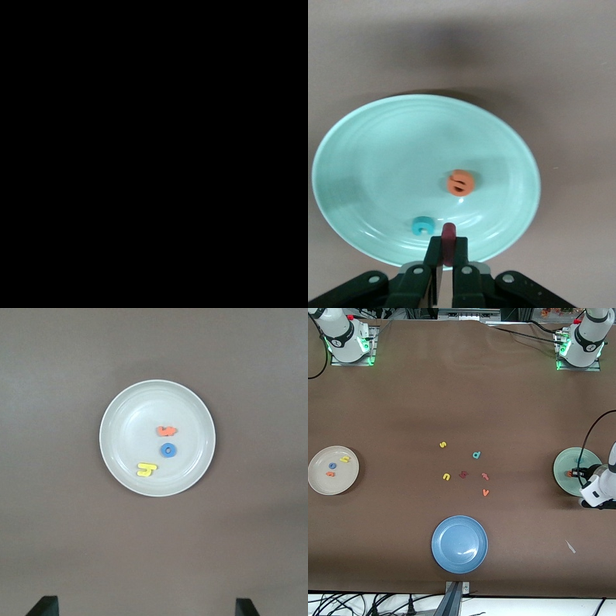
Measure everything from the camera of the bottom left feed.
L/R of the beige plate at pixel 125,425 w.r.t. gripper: left
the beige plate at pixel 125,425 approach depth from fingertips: 38.0 centimetres
